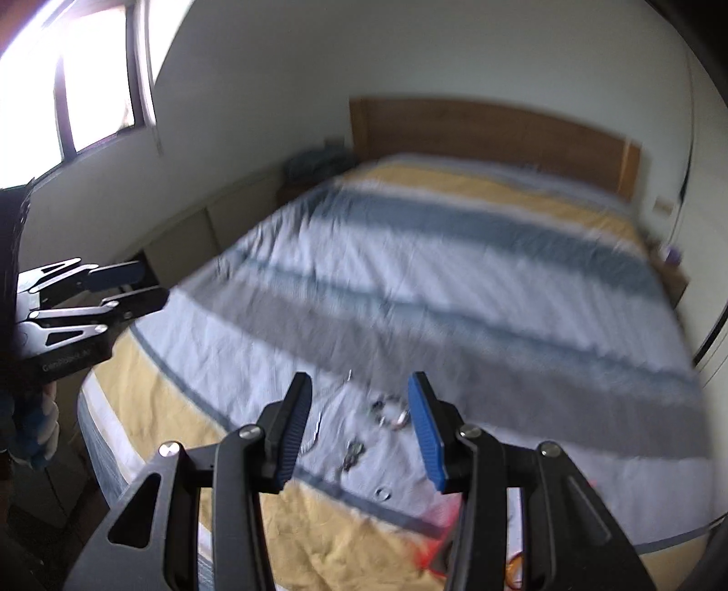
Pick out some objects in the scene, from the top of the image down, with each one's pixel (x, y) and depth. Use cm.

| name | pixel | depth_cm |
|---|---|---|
| wooden headboard | [381, 127] | 153.9 |
| wooden nightstand | [288, 192] | 179.0 |
| silver ring | [382, 494] | 34.8 |

